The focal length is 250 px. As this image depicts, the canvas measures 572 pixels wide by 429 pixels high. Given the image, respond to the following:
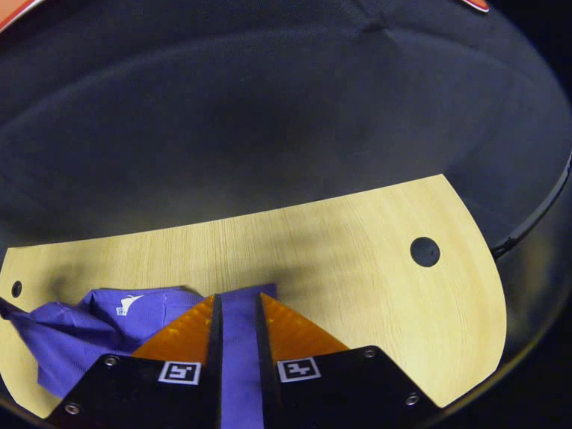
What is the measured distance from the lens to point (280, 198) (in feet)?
1.116

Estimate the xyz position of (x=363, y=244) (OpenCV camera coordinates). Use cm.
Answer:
(11.8, 5.2, 34.8)

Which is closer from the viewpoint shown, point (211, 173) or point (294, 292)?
point (211, 173)

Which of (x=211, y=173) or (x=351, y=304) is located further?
(x=351, y=304)

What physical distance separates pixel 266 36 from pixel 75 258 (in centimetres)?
50.7

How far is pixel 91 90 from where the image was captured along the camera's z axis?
9.5 centimetres

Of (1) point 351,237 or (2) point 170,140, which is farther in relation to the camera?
(1) point 351,237

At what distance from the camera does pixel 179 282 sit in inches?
12.36

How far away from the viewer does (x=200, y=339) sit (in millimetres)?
90

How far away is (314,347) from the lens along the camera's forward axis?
0.292 ft

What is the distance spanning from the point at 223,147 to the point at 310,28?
13.6cm

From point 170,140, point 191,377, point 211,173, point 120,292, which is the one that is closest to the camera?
point 191,377

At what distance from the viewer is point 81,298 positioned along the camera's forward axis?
0.279 meters

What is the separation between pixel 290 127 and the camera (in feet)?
0.633

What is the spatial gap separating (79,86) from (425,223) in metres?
0.472

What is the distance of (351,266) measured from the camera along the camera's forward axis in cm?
32.8

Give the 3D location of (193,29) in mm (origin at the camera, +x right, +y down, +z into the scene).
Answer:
(-42, -114, 85)

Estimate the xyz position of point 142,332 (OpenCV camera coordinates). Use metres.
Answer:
(-0.185, 0.195, 0.252)

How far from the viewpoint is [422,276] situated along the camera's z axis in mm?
310

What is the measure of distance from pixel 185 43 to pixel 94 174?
0.172 meters

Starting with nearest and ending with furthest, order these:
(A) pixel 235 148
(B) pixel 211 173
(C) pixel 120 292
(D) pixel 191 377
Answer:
1. (D) pixel 191 377
2. (A) pixel 235 148
3. (B) pixel 211 173
4. (C) pixel 120 292

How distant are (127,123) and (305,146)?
16.2cm

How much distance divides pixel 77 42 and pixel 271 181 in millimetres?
249
